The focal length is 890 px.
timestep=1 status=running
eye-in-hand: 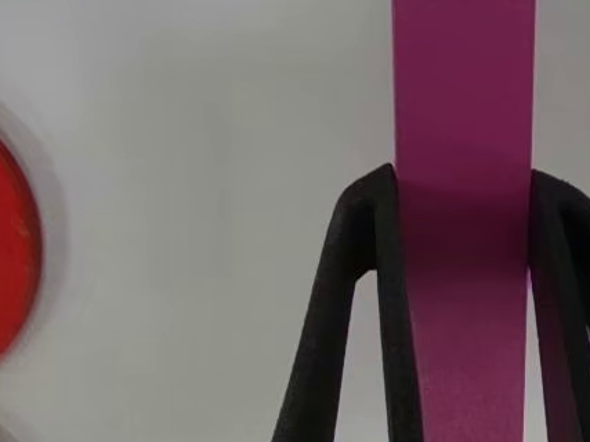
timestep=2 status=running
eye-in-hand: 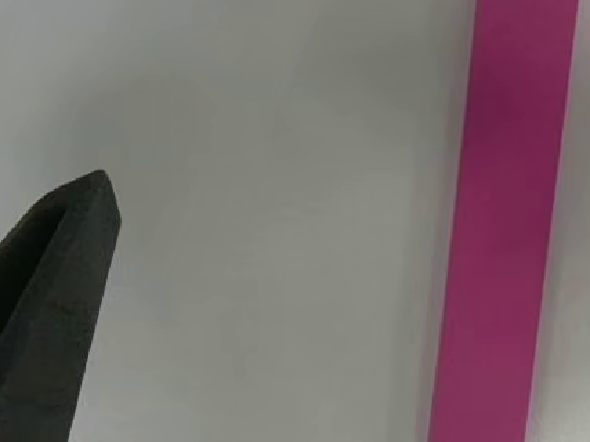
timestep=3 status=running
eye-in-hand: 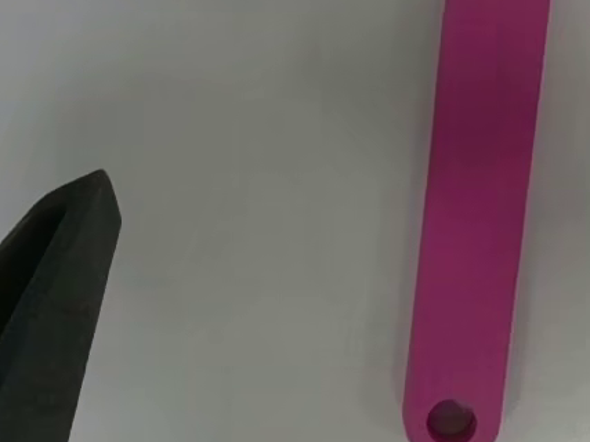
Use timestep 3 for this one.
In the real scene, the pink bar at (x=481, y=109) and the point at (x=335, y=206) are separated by 3.3 centimeters, point to point.
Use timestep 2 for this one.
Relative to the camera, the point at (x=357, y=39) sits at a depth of 16.8 centimeters.
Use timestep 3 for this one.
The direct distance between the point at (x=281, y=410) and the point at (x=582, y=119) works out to 7.9 centimeters.
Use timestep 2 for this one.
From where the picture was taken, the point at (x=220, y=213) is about 17.5 centimeters away.
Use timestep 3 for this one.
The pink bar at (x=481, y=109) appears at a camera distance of 15.2 centimeters.
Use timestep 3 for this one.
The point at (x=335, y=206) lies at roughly 16.6 centimeters from the camera.
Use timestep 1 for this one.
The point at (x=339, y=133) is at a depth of 19.3 centimeters.
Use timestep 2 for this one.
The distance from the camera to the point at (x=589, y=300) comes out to 16.6 centimeters.
